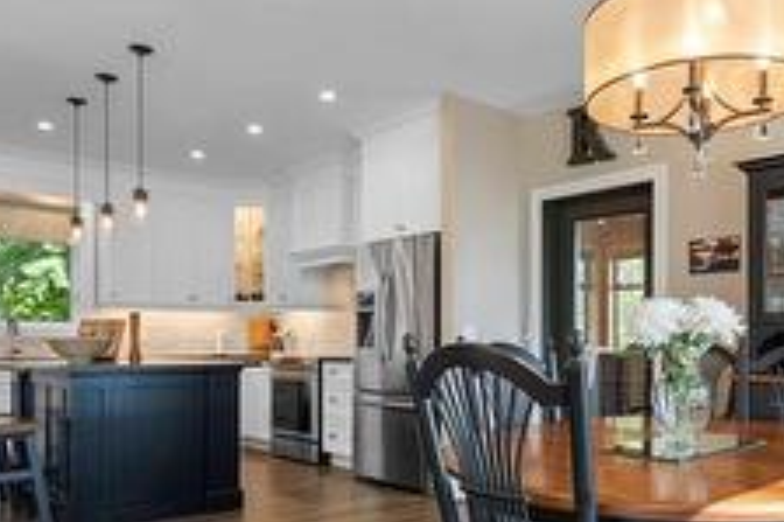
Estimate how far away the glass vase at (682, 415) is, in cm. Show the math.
Opposite edges: (681, 366), (676, 459)
Physical size ~ 27.0 cm
Apparent size = sqrt((681 - 676)**2 + (459 - 366)**2) = 93 px
Focal length ~ 740 px
Depth = focal length * physical size / apparent size = 740 * 27.0 / 93 = 214.8 cm
